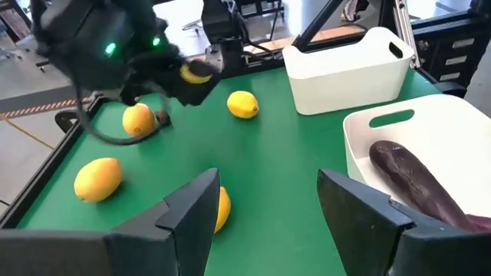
1. how far forward along the approach axis is the dark purple eggplant @ (406, 175) relative to the finger tips
Give it in cm.
Approx. 15.0 centimeters.
2. If the hand keeps moving straight where it points, how far until the fingertips are level with the yellow fruit @ (97, 180) (cm)?
About 22.8 centimeters.
3. Please say if the yellow fruit @ (97, 180) is on the left or right of the tool.
It's left for the yellow fruit @ (97, 180).
4. What direction, left or right, puts the gripper in line with the dark purple eggplant @ (406, 175)?
Hmm, right.
